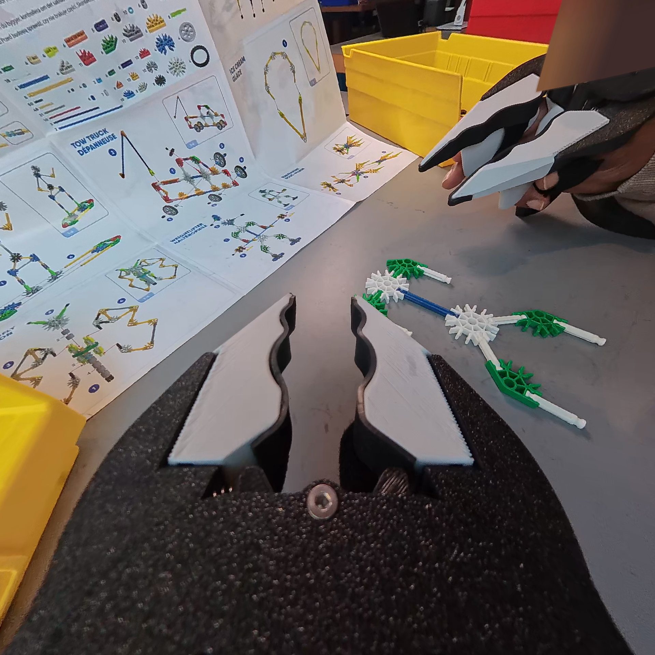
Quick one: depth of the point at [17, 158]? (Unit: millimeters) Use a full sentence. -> From where the picture was taken, the point at [17, 158] is about 252 millimeters away.
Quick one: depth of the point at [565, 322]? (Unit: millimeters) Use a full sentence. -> From where the picture was taken, the point at [565, 322] is about 210 millimeters away.
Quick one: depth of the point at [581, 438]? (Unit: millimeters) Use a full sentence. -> From where the picture was taken, the point at [581, 438] is about 164 millimeters away.
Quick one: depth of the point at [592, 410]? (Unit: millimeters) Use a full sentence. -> From where the picture was taken, the point at [592, 410] is about 174 millimeters away.
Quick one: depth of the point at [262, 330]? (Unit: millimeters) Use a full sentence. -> From where the picture was taken, the point at [262, 330] is about 107 millimeters away.
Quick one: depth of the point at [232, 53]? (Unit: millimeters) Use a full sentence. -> From where the picture was taken, the point at [232, 53] is about 310 millimeters away.
